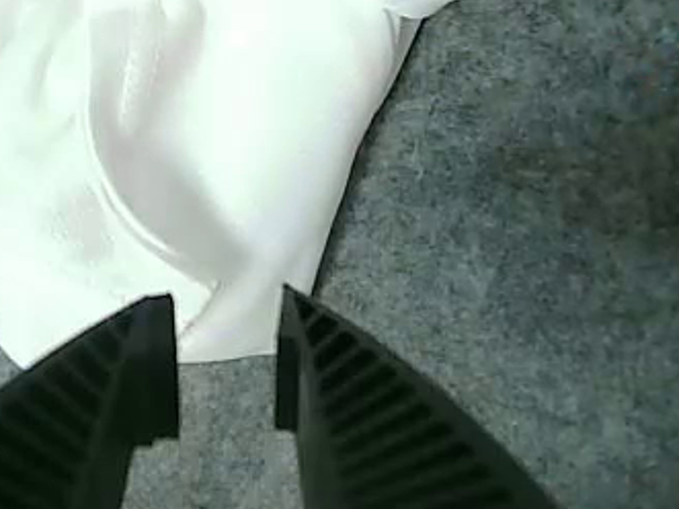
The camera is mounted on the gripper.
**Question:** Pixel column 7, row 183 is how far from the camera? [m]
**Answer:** approx. 0.206m

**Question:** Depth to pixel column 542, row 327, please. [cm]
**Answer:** approx. 24.1cm

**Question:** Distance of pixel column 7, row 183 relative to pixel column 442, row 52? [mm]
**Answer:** approx. 113mm

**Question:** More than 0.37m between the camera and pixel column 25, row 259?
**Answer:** nope

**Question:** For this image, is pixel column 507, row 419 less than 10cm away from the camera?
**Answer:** nope

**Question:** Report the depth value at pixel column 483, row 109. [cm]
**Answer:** approx. 23.9cm

